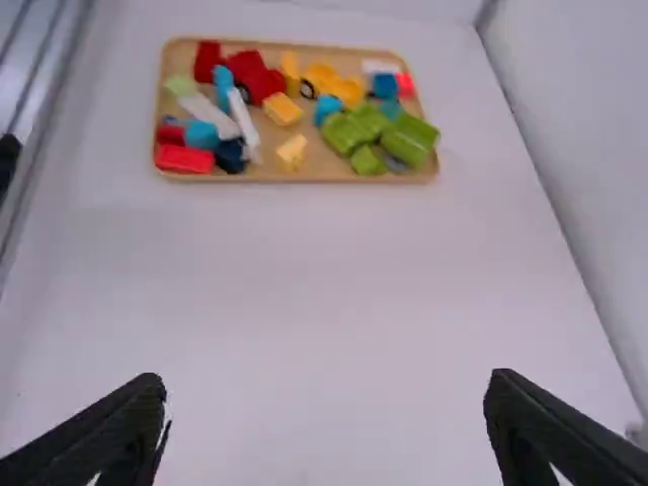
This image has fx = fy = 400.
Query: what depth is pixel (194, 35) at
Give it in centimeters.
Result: 61.4
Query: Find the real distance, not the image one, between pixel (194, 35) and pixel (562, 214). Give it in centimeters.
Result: 62.1
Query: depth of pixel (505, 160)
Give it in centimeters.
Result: 60.0
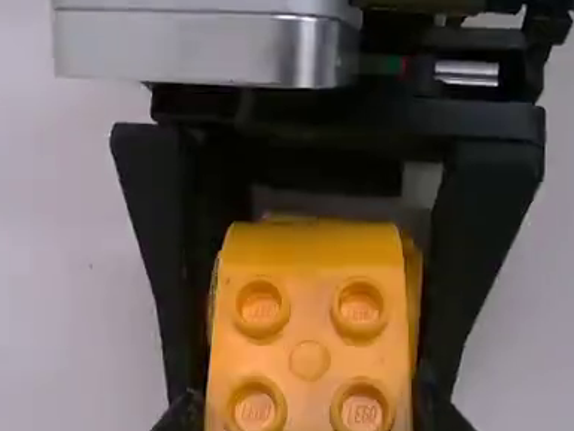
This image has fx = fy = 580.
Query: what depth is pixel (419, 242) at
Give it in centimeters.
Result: 18.9
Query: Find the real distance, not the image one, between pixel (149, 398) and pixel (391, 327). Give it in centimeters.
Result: 10.7
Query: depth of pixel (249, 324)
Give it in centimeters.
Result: 9.2
